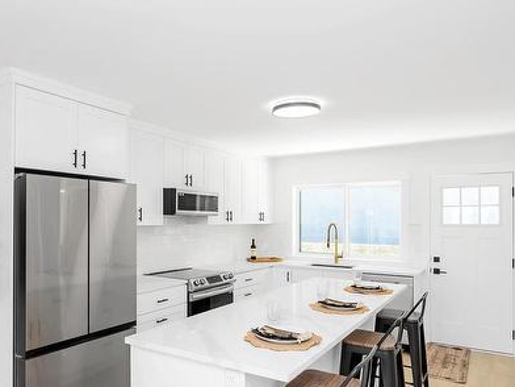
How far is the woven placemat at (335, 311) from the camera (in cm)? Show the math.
Edges: (309, 307), (369, 310)
Physical size ≈ 38.6 cm
Apparent size = √((369 − 309)² + (310 − 307)²) = 60 px
Focal length ≈ 420 px
Depth = focal length × physical size / apparent size = 420 × 38.6 / 60 = 270.2 cm
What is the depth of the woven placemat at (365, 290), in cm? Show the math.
Edges: (344, 289), (392, 292)
Physical size ≈ 38.9 cm
Apparent size = √((392 − 344)² + (292 − 289)²) = 48 px
Depth = focal length × physical size / apparent size = 420 × 38.9 / 48 = 340.4 cm
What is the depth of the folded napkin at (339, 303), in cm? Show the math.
Edges: (317, 301), (361, 308)
Physical size ≈ 29.2 cm
Apparent size = √((361 − 317)² + (308 − 301)²) = 45 px
Depth = focal length × physical size / apparent size = 420 × 29.2 / 45 = 272.5 cm
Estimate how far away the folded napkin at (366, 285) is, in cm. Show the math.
Edges: (349, 287), (383, 287)
Physical size ≈ 28.3 cm
Apparent size = 383 − 349 = 34 px
Depth = focal length × physical size / apparent size = 420 × 28.3 / 34 = 349.6 cm
